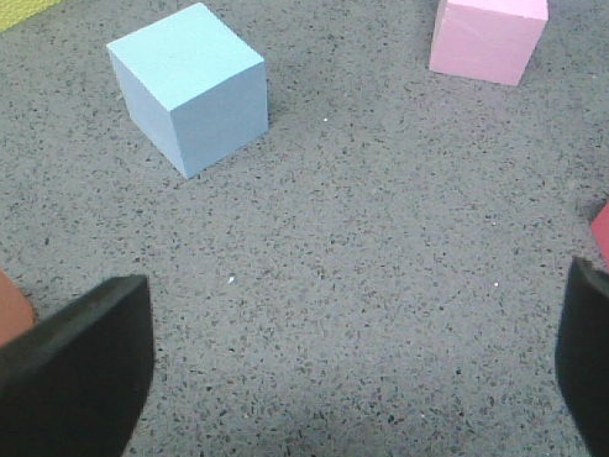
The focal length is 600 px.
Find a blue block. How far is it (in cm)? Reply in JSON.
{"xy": [190, 78], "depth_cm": 31.5}
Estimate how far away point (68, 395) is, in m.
0.077
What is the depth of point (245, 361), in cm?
29.3
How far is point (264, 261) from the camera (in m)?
0.324
